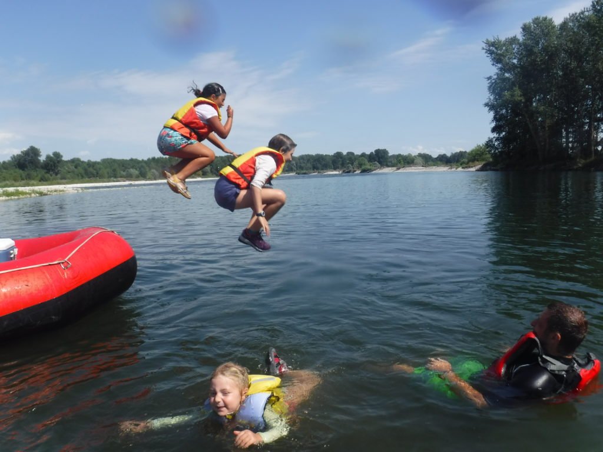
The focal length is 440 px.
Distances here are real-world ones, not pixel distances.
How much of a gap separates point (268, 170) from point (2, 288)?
4.44m

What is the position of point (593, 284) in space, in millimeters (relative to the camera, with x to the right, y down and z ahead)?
(5734, 1151, 8711)

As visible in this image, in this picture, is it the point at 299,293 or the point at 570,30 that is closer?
the point at 299,293

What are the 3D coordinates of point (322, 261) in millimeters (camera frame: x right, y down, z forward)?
(574, 952, 11844)

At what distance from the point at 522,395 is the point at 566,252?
818cm

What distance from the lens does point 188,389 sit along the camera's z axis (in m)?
5.50

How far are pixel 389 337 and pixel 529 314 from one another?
2.59 m

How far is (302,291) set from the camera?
30.4 feet

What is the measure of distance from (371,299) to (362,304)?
0.30m

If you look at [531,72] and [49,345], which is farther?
[531,72]

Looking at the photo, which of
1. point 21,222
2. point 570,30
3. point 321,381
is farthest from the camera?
point 570,30

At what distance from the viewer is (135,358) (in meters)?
6.50

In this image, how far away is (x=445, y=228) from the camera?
16.8 meters

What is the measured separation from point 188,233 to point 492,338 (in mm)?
13803

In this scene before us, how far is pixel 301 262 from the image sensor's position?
11.9 meters

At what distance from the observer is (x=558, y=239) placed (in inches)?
520

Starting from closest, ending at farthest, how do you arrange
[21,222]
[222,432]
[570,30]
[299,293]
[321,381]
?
[222,432], [321,381], [299,293], [21,222], [570,30]

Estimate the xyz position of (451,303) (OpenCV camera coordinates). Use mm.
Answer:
(2742, 1411, 8078)

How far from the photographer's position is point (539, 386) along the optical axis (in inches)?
183

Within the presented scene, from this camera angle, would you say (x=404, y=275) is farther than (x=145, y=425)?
Yes

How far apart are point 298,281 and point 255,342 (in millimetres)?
3312

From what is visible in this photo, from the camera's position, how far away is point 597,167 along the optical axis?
50.6 meters

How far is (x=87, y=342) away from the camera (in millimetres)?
7125
